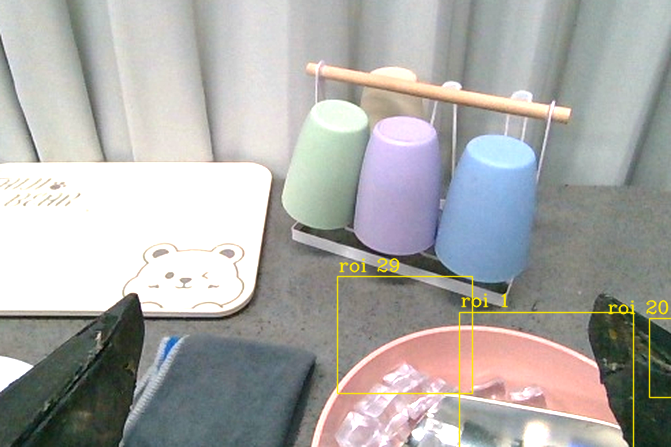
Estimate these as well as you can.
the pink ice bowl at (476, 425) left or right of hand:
Right
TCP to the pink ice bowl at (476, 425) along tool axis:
0.13m
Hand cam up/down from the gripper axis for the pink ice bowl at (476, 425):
Down
